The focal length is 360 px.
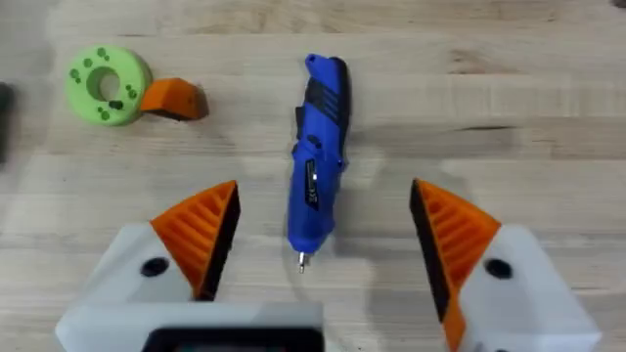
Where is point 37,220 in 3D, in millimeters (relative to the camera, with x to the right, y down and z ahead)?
(-326, 59, 416)

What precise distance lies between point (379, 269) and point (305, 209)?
0.375ft

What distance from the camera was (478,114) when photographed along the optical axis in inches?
15.15

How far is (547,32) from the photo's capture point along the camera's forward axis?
37.8 cm

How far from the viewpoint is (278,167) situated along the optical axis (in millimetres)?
399

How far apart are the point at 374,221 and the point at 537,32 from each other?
0.265 m

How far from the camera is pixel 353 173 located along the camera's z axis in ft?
1.293

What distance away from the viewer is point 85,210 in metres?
0.413

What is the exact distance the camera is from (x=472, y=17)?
382mm

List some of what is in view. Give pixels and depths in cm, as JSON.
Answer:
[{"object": "blue screwdriver", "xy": [318, 167], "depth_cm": 35.5}, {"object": "lime-green disc", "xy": [106, 83], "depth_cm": 40.5}]

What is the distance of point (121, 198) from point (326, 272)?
0.248 metres

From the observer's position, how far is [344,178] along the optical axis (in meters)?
0.395

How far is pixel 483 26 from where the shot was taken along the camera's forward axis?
0.382 meters

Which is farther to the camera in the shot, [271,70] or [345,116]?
[271,70]

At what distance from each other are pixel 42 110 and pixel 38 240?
5.96 inches

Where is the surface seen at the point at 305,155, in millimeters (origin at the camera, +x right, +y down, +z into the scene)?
(-12, -14, 356)

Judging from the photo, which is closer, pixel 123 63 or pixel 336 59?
pixel 336 59
